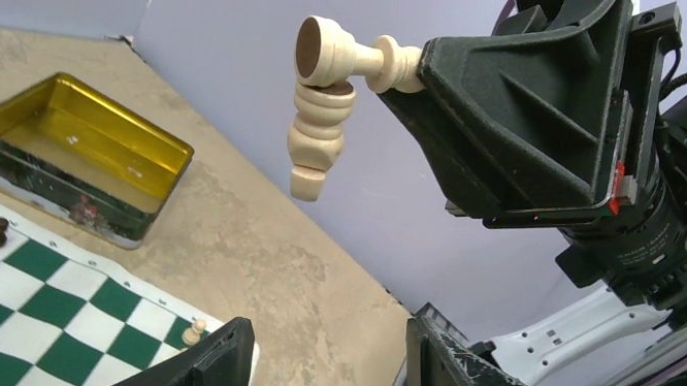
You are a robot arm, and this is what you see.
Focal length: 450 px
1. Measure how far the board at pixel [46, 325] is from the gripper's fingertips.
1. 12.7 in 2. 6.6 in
1
